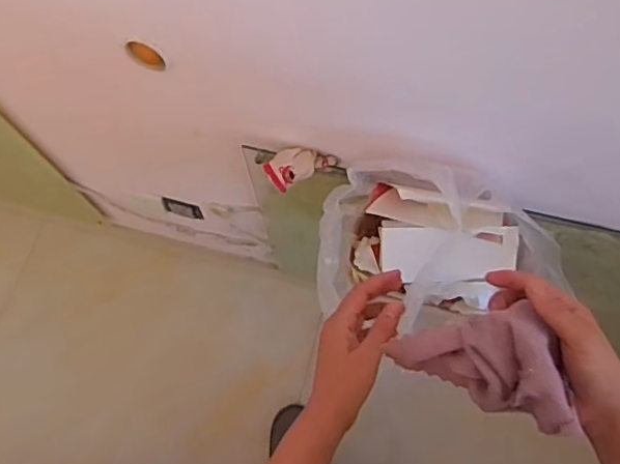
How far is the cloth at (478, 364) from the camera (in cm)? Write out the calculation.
Edges: (385, 354), (559, 354)
Physical size ≈ 13.9 cm
Apparent size = 559 − 385 = 174 px
Focal length ≈ 580 px
Depth = focal length × physical size / apparent size = 580 × 13.9 / 174 = 46.3 cm
